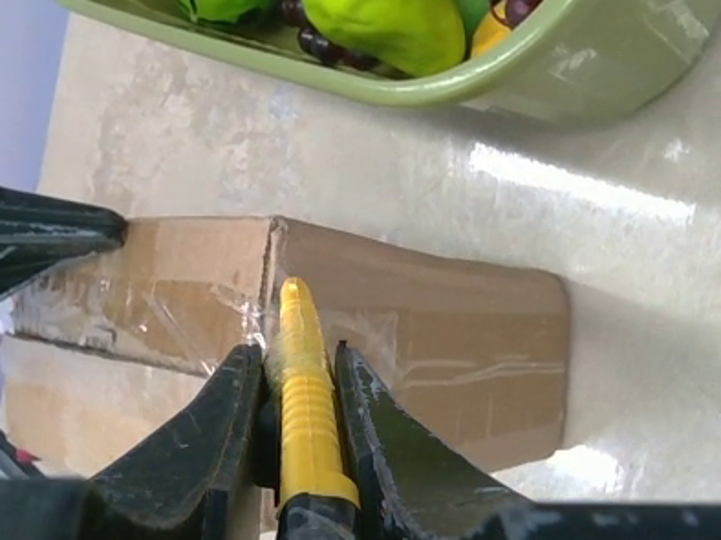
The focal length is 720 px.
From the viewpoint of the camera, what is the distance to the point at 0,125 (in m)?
0.724

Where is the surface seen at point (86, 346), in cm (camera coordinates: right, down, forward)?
(-10.7, 3.0, 27.4)

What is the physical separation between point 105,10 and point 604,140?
0.884ft

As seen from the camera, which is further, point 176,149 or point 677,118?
point 176,149

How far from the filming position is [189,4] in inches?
17.27

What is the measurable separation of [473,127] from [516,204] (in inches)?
2.14

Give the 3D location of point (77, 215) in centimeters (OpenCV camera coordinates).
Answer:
(-10.3, -2.0, 25.6)

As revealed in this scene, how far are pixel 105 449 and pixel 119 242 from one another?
0.078 m

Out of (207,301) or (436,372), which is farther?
(436,372)

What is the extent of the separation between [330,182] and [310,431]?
0.401 metres

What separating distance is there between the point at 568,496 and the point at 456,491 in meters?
0.330

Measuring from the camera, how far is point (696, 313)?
347mm

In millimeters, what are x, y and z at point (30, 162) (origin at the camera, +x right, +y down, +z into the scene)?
(-359, -117, 756)

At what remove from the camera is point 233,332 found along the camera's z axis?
223 millimetres

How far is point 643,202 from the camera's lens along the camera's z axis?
0.364 m

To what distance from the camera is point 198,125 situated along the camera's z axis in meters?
0.584

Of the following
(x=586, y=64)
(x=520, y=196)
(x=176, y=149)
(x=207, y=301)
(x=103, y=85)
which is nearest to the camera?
(x=207, y=301)

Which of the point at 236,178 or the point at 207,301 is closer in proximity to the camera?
the point at 207,301

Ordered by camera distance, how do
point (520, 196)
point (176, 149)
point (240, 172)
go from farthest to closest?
1. point (176, 149)
2. point (240, 172)
3. point (520, 196)

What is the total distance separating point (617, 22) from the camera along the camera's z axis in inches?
9.85

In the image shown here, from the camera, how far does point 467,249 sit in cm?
42.4

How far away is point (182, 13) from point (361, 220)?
0.589 feet

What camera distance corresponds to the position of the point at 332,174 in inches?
19.33
